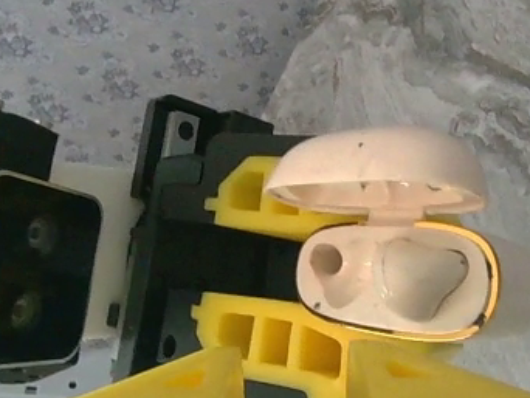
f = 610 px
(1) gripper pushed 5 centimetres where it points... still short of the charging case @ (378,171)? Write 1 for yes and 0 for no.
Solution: 0
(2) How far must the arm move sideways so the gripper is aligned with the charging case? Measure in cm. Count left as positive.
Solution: -1.5
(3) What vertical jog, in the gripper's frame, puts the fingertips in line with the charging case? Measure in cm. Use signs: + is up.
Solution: 2.0
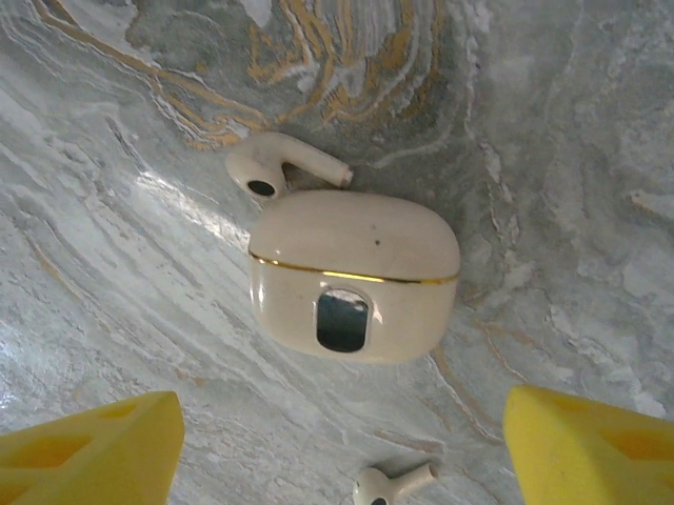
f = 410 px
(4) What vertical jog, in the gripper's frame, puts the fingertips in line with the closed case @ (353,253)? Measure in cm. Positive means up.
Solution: 3.2
